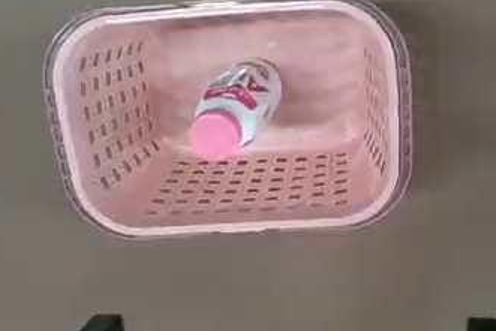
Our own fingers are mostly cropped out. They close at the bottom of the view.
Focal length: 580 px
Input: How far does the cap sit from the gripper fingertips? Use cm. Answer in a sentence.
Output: The separation between the fingertips and the cap measures 30.8 centimeters.
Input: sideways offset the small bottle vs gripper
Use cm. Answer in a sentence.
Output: For the fingers to line up with the small bottle, the hand should shift 7.1 centimeters to the left.
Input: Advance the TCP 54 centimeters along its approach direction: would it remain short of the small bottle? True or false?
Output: False.
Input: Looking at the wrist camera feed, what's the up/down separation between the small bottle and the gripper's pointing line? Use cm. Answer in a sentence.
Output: The tool-frame vertical offset from the gripper line to the small bottle comes out to 4.1 centimeters up.
